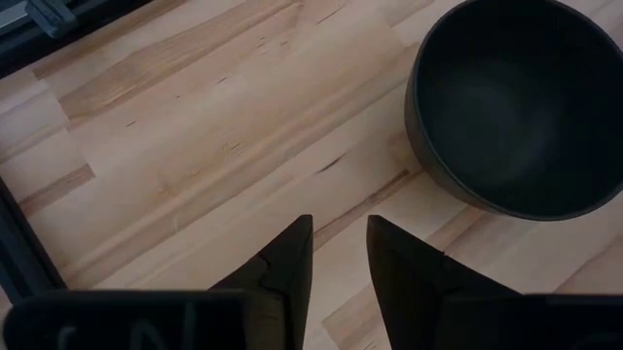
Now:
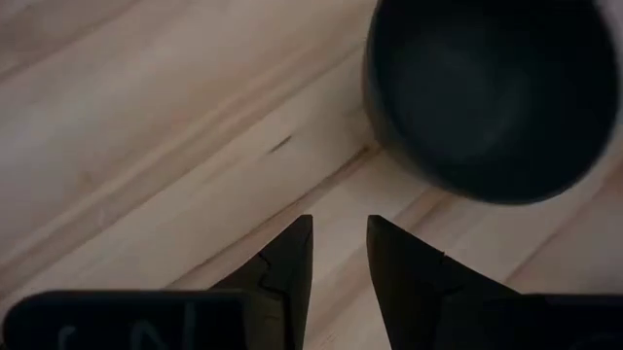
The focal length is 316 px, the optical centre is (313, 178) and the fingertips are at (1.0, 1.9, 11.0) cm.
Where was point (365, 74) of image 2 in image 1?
[407, 104]
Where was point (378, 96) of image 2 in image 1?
[419, 124]
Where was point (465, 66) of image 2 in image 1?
[498, 99]
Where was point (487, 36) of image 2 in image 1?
[517, 72]
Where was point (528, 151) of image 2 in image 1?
[560, 173]
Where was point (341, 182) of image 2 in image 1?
[383, 200]
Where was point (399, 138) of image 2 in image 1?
[438, 160]
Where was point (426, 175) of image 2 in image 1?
[463, 194]
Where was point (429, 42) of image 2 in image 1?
[465, 77]
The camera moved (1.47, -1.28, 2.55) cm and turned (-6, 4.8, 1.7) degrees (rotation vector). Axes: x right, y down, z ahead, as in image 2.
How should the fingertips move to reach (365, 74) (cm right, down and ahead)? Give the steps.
Same point in image 1: (407, 104)
Lens distortion: small, but the parallax is too slight for a reliable depth
Depth by eye ~ 16.8 cm
Right of the camera = (x - centre x) * depth / focal length = (365 - 313) * 16.8 / 316 = 2.8 cm
Down from the camera = (y - centre y) * depth / focal length = (74 - 178) * 16.8 / 316 = -5.5 cm
Offset = (right, down, depth) - fingertips = (2.8, -5.5, 16.8) - (1.0, 1.9, 11.0) = (1.8, -7.4, 5.8) cm
Between the fingers? no
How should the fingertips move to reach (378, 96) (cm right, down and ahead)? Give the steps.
Same point in image 1: (419, 124)
Lens distortion: small, but the parallax is too slight for a reliable depth
Depth by eye ~ 15.8 cm
Right of the camera = (x - centre x) * depth / focal length = (378 - 313) * 15.8 / 316 = 3.2 cm
Down from the camera = (y - centre y) * depth / focal length = (96 - 178) * 15.8 / 316 = -4.1 cm
Offset = (right, down, depth) - fingertips = (3.2, -4.1, 15.8) - (1.0, 1.9, 11.0) = (2.2, -6.0, 4.8) cm
Between the fingers? no
